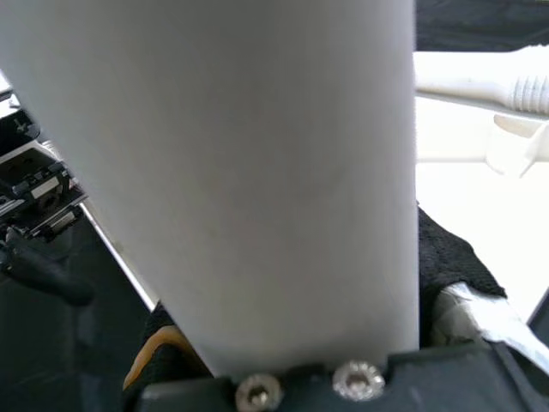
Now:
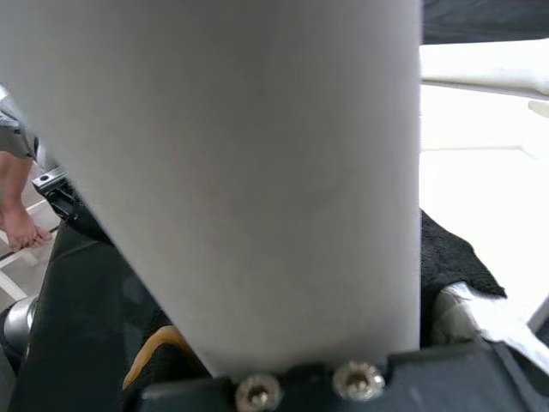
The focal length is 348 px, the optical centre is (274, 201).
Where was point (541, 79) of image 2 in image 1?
[506, 92]
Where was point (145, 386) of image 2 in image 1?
on the gripper
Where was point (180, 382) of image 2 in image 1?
on the gripper
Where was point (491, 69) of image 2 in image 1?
[459, 79]
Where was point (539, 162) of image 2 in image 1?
[502, 177]
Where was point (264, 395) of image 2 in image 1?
on the gripper
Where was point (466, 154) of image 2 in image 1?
[433, 167]
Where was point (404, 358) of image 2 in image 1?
on the gripper
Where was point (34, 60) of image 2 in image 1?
out of view
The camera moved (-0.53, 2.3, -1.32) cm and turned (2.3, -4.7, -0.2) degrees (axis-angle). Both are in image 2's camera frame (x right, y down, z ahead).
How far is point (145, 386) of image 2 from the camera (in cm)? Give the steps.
In image 1: it moves with the camera, so can't triangulate
Depth by eye ≈ 6.5 cm
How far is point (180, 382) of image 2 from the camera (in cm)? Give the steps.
In image 1: it moves with the camera, so can't triangulate
Depth by eye ≈ 6.2 cm
